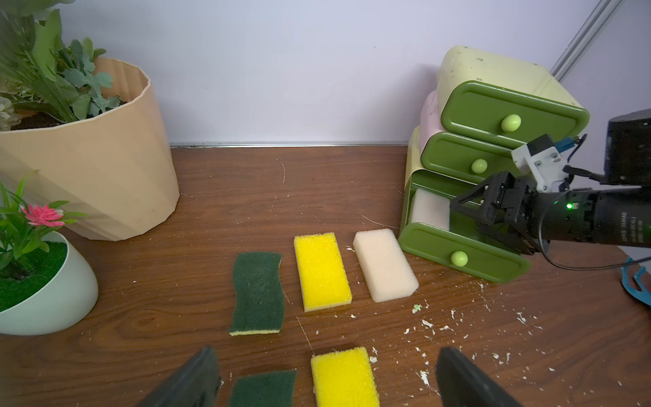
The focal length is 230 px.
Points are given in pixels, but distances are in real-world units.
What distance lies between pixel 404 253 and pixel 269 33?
1.513ft

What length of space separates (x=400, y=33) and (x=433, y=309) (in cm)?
51.3

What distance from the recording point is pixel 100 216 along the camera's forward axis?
0.983 ft

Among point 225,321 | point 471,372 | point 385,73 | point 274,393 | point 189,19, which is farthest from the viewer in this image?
point 385,73

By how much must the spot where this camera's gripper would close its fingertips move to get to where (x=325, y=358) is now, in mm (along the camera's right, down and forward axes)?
(0, 105, 180)

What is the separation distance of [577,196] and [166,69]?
660mm

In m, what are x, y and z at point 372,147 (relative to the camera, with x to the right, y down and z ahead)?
(0.131, -0.186, 0.626)

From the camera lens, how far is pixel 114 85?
1.075 ft

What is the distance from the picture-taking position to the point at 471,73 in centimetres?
34.7

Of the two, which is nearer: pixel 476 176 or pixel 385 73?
pixel 476 176

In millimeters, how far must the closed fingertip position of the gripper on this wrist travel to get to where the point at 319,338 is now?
234

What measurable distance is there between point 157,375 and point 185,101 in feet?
1.53

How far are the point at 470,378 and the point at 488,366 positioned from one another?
330mm

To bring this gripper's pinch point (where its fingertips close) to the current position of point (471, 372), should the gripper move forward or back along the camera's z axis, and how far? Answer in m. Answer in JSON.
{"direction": "back", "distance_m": 0.019}

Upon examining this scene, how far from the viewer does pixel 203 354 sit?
0.09 metres

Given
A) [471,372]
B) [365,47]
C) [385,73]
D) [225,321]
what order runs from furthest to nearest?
[385,73], [365,47], [225,321], [471,372]

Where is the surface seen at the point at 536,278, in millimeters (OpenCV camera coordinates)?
(392, 100, 422)

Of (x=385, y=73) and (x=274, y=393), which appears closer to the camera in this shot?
(x=274, y=393)

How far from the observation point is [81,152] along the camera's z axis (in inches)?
9.37

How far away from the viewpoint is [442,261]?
0.40m

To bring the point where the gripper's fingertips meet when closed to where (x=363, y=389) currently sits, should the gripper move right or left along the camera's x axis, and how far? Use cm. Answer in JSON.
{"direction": "right", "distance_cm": 4.4}

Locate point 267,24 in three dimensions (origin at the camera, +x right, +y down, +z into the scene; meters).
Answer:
(-0.107, -0.337, 0.420)

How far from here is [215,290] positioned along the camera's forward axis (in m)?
0.33

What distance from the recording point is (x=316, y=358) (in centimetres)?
27.6

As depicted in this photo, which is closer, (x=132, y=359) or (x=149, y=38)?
(x=132, y=359)

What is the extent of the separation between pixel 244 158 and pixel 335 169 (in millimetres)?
211

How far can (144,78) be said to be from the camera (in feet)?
0.99
